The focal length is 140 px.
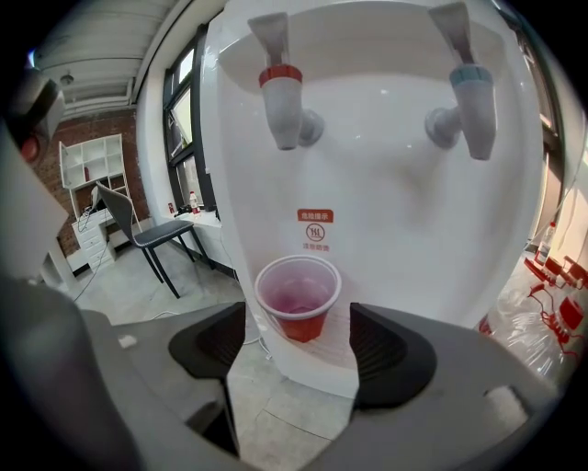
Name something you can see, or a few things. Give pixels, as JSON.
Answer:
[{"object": "drip tray", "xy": [332, 338]}, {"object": "blue tap", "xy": [464, 92]}, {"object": "red tap", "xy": [280, 92]}, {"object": "water dispenser", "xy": [386, 202]}, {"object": "cup", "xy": [297, 299]}]

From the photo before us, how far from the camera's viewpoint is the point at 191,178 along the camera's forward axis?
138.0 cm

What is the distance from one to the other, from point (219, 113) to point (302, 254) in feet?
0.524

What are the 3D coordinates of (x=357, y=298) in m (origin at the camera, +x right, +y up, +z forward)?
(0.070, -0.069, 0.136)

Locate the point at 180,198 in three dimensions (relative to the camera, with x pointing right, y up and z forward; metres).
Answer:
(-1.593, 0.518, 1.608)

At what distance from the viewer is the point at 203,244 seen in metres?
0.944

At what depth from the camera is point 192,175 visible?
4.427ft

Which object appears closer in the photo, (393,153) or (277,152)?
(393,153)

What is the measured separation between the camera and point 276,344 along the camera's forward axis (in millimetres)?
231

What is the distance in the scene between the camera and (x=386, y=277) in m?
0.115

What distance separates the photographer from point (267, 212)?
0.454 ft

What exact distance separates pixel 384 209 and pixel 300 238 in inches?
3.14

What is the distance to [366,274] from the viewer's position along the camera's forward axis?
0.123 m

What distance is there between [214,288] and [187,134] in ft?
5.419

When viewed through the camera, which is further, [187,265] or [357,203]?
[187,265]

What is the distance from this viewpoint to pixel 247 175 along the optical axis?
12.4 cm

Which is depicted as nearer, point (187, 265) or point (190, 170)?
point (187, 265)

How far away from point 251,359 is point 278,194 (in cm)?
64.5
